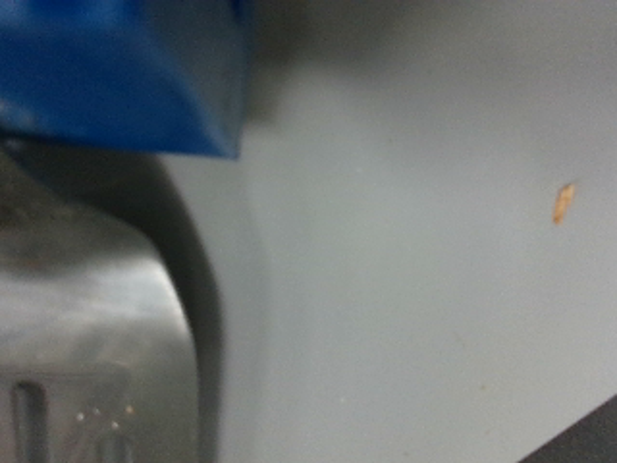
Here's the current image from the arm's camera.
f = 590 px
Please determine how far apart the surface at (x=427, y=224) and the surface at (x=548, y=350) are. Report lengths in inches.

~1.3 inches

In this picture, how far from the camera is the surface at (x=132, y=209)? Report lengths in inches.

~3.1 inches

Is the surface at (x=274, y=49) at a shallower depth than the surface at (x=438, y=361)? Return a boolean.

true

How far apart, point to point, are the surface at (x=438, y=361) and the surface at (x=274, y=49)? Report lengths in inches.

~2.2 inches

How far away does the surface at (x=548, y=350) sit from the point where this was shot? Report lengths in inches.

~4.0 inches

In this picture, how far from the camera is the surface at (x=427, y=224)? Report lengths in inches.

~3.5 inches

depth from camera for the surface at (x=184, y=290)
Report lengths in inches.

~3.3 inches

